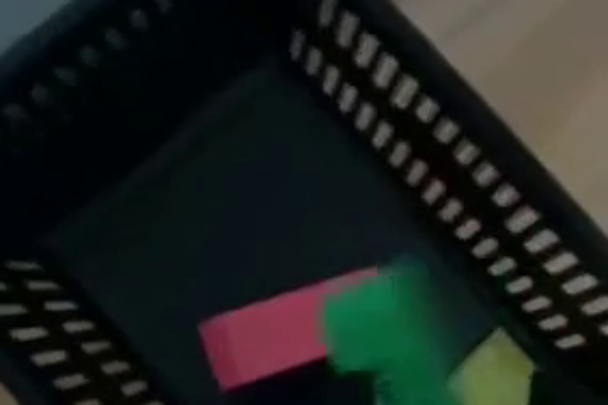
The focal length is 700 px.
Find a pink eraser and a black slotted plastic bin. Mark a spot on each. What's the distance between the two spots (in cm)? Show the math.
Pink eraser: pixel (261, 339), depth ≈ 17.9 cm
Black slotted plastic bin: pixel (225, 143), depth ≈ 18.9 cm
Gap in the image plane ≈ 5.4 cm
Depth gap = 18.9 - 17.9 = 1.0 cm
Straight-line distance = √(gap in the image plane² + depth gap²) = √(5.4² + 1.0²) = 5.5 cm
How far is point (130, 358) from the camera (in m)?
0.176
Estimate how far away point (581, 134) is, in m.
0.206
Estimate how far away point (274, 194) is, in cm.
19.0
